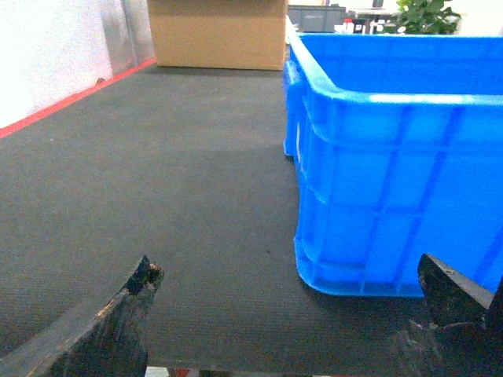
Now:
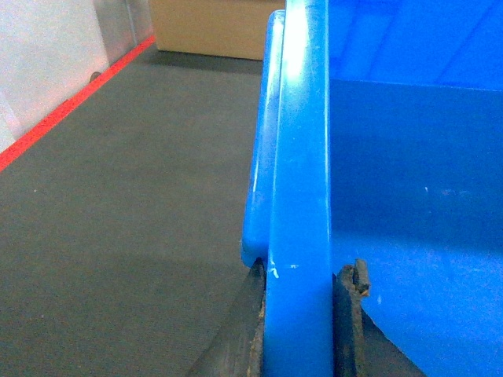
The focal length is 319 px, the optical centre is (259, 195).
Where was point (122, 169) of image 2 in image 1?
[137, 125]
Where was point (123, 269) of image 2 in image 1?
[149, 175]
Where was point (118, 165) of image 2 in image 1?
[132, 124]
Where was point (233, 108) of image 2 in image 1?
[233, 94]
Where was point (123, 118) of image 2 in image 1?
[132, 100]
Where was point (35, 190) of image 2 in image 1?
[55, 138]
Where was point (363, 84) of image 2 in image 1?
out of view
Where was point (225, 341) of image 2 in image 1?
on the gripper
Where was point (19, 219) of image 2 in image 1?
[42, 153]
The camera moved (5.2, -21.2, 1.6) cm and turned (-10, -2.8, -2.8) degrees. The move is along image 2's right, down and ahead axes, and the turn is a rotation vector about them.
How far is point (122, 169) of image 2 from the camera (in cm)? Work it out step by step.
Same point in image 1: (137, 125)
Lens distortion: small
Without the rotation = (137, 125) rotated by (10, 2.8, 2.8) degrees = (153, 60)
Parallax in y = 60 − 169 = -109 px
Pixels from centre = 60 − 195 = -135 px
Depth = (focal length × move down − pixels from centre × move ahead) / parallax = (319 × (-21.2) − (-135) × 1.6) / (-109) = (-6762.8 − (-216)) / (-109) = -6546.8 / (-109) = 60.1 cm
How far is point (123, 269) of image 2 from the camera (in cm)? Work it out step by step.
Same point in image 1: (149, 175)
Lens distortion: small
Without the rotation = (149, 175) rotated by (10, 2.8, 2.8) degrees = (166, 114)
Parallax in y = 114 − 269 = -155 px
Pixels from centre = 114 − 195 = -81 px
Depth = (focal length × move down − pixels from centre × move ahead) / parallax = (319 × (-21.2) − (-81) × 1.6) / (-155) = (-6762.8 − (-129.6)) / (-155) = -6633.2 / (-155) = 42.8 cm
